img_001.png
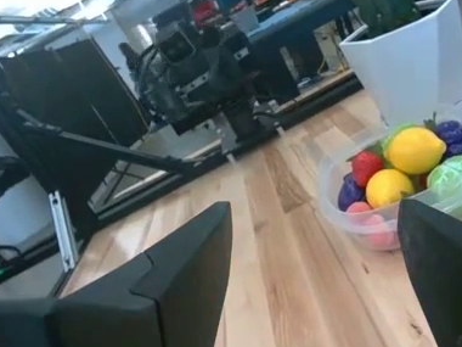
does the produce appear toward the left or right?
right
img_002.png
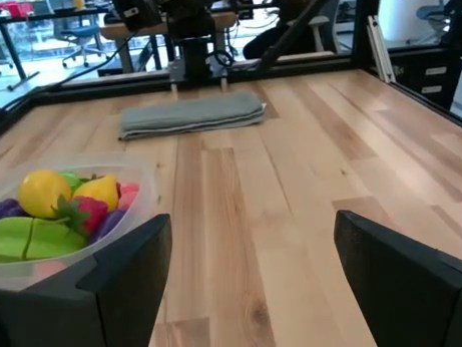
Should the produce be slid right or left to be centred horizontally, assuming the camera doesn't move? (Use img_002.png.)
right
